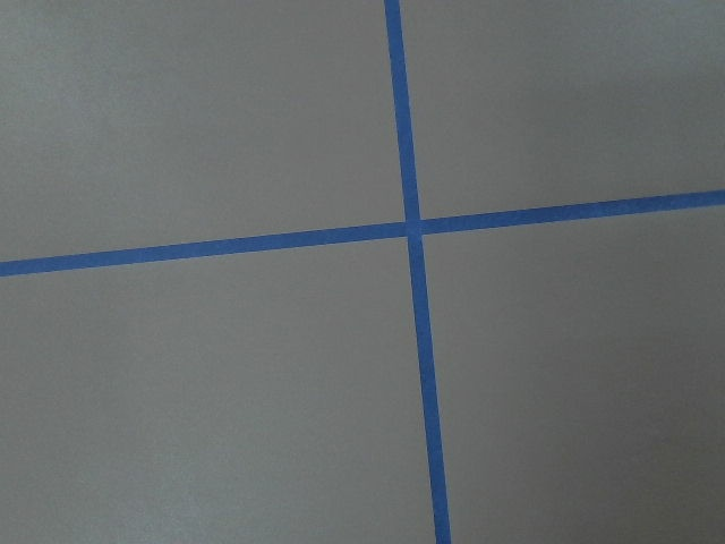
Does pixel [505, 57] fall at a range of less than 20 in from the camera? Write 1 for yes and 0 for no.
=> 1
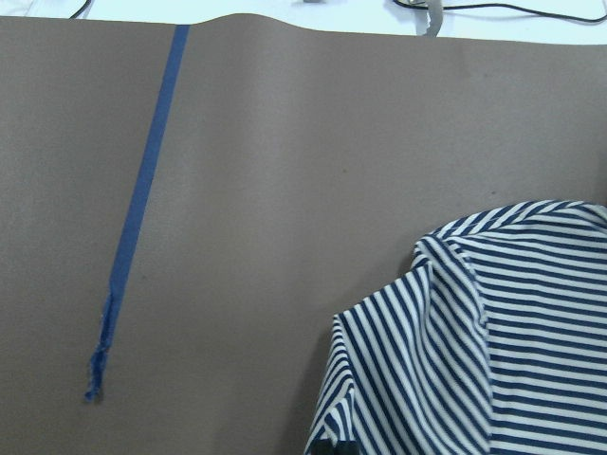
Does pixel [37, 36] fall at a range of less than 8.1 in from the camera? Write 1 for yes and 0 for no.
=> 0
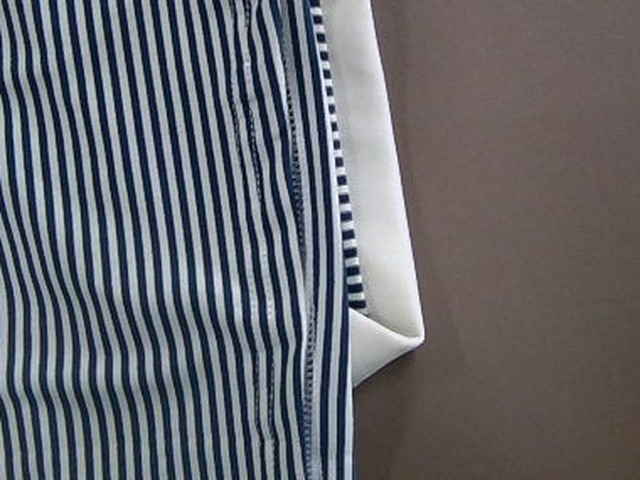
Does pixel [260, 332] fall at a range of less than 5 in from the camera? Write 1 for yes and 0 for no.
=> 0
